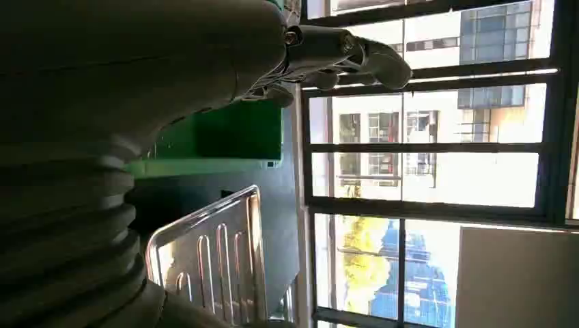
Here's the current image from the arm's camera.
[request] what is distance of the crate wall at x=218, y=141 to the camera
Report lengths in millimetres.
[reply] The crate wall at x=218, y=141 sits about 535 millimetres away.
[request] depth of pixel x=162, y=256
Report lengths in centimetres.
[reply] Somewhere near 31.6 centimetres.
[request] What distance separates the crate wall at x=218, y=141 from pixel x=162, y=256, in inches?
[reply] They're about 10.4 inches apart.
